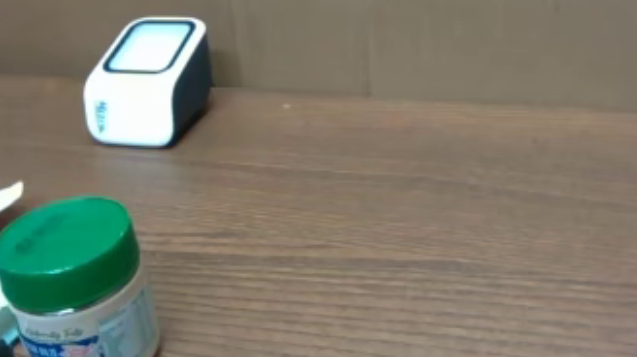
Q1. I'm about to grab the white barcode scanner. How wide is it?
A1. ~0.114 meters

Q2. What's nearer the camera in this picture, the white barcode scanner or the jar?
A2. the jar

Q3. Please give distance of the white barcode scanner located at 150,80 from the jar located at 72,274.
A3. ~0.297 meters

